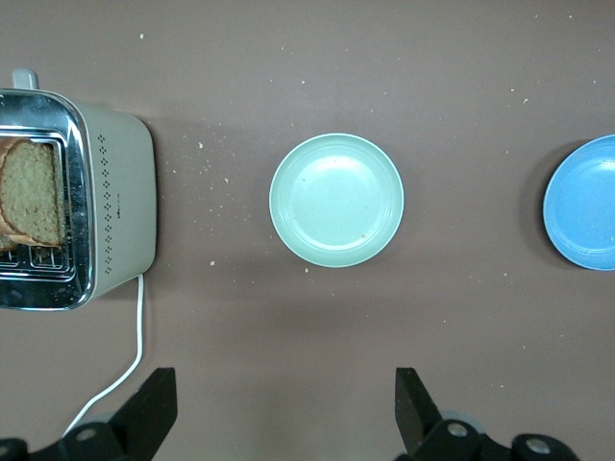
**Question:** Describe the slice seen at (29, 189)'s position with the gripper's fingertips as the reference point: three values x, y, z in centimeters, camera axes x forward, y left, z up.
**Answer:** 21.2, 27.7, 10.8

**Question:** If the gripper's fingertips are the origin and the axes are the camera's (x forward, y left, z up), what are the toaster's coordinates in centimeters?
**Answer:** 26.3, 22.9, 16.1

